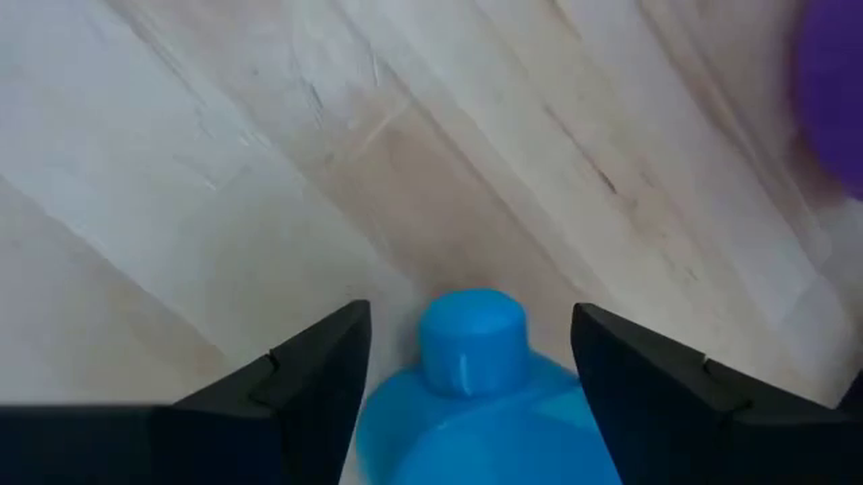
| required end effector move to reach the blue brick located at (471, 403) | 0.1 centimeters left; 1.3 centimeters down; 1.5 centimeters back |
